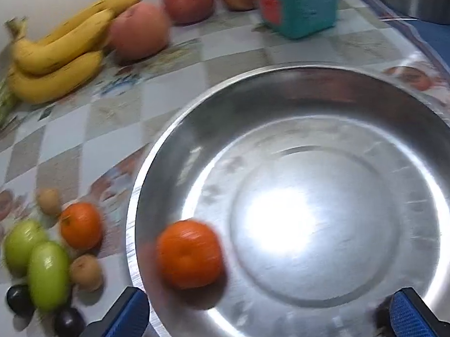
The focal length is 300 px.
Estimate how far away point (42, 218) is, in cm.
22.0
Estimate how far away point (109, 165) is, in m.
0.23
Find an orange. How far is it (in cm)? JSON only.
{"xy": [190, 254], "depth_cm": 15.7}
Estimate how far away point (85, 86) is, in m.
0.30
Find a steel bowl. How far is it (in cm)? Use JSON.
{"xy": [440, 144], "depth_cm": 18.4}
